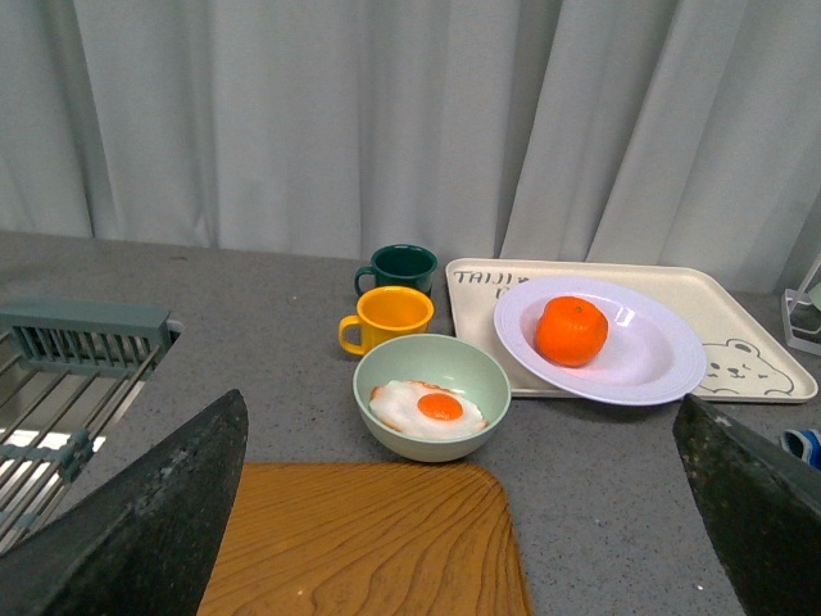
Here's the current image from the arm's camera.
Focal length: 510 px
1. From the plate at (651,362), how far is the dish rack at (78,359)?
67.5 cm
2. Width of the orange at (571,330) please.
6.9 cm
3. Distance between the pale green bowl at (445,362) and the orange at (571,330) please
13.6 cm
